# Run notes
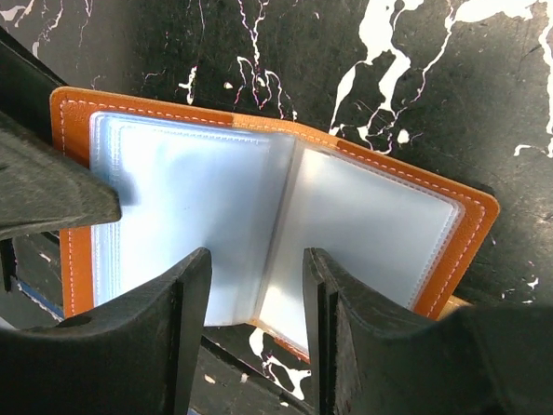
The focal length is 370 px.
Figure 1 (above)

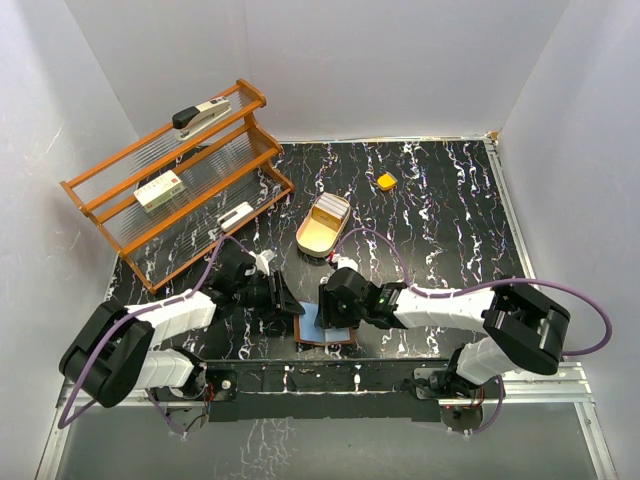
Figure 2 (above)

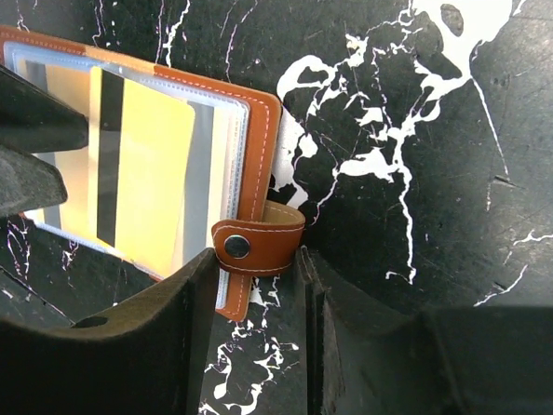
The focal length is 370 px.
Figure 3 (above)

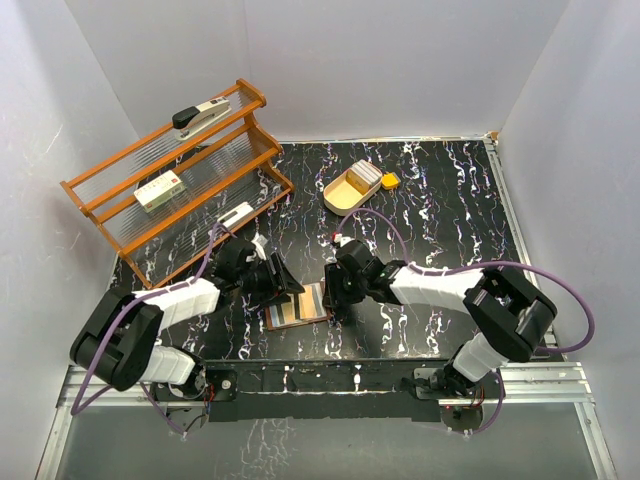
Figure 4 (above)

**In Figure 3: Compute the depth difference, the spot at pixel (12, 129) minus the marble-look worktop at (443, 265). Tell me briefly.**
0.026 m farther.

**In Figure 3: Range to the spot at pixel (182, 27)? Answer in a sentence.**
Its depth is about 0.143 m.

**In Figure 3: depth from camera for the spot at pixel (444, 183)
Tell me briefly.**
Estimated at 0.121 m.

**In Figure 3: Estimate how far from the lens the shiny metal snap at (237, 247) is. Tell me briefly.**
Roughly 0.135 m from the viewpoint.

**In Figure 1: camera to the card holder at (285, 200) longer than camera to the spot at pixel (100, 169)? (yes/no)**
Yes.

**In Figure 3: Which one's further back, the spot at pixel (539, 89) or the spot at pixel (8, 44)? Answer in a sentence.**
That would be the spot at pixel (8, 44).

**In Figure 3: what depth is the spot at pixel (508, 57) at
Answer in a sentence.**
The depth is 0.103 m.

